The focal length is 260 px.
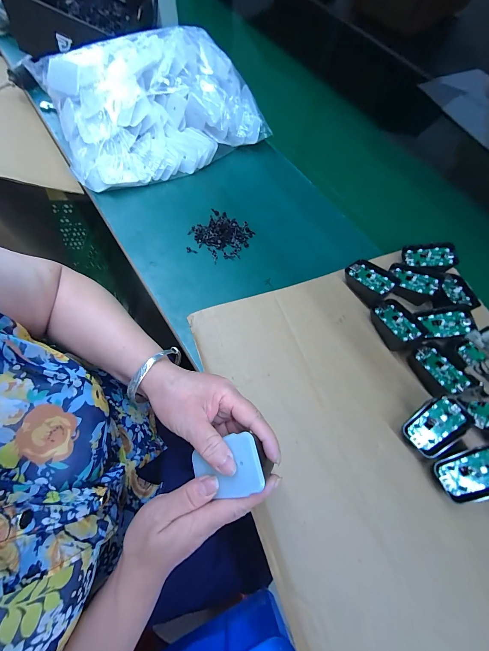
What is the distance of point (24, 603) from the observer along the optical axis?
167mm

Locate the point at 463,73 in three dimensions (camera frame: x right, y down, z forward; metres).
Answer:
(0.551, -0.634, 0.665)

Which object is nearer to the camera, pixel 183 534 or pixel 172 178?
pixel 183 534

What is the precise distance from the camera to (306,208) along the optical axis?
46.2 cm

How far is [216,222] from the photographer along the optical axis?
0.430 metres

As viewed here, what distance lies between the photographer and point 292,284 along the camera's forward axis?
1.301ft

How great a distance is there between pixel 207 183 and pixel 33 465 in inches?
18.38

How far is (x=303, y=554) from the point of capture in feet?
0.885

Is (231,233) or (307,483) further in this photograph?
(231,233)

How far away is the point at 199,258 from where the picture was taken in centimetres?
41.1

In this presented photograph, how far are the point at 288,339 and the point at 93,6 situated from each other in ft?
2.669

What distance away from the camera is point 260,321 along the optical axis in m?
0.367

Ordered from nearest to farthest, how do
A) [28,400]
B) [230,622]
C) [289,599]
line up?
1. [28,400]
2. [289,599]
3. [230,622]

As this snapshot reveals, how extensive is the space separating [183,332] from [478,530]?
40.2 centimetres

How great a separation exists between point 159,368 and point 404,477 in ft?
0.977

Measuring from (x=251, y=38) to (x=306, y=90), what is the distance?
0.214 m

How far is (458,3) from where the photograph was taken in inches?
29.28

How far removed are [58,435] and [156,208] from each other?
1.221 feet

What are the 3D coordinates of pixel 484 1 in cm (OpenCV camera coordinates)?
(80.2, -108.4, 88.4)

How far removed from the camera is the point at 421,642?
251mm

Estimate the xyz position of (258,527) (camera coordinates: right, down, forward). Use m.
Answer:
(0.015, 0.213, 0.278)

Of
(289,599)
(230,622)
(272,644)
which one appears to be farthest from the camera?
(230,622)

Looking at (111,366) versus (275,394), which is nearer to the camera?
(111,366)
